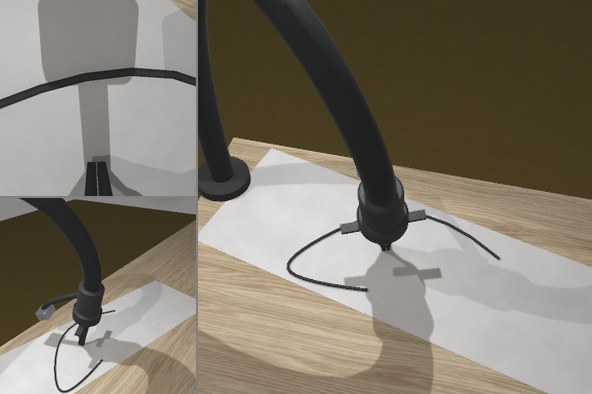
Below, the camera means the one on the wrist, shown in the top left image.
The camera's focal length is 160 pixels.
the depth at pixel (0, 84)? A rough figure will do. That's 9 cm.
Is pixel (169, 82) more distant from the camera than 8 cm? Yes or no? Yes
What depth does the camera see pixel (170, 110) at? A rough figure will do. Close to 11 cm.
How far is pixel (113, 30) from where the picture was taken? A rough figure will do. Approximately 9 cm.
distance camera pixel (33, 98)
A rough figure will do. I'd estimate 9 cm.
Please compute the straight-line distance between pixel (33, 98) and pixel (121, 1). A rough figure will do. Estimated: 7 cm.
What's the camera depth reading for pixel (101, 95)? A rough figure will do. Somewhere near 10 cm.
